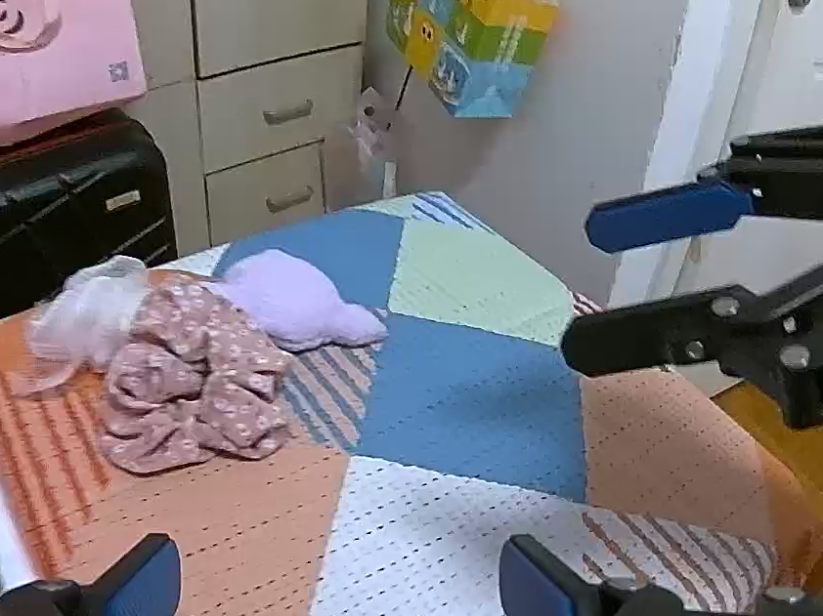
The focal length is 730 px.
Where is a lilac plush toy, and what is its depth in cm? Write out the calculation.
Position in the image: (287, 297)
Edges: (241, 260), (346, 345)
Size in the image = √((346 - 241)² + (345 - 260)²) = 135 px
Real size ≈ 8.2 cm
Depth = focal length × real size / size in the image = 730 × 8.2 / 135 = 44.3 cm
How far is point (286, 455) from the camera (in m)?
0.379
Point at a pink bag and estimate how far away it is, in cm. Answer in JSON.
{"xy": [17, 37], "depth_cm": 80.0}
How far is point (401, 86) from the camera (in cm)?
124.7
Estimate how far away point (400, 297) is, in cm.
47.8
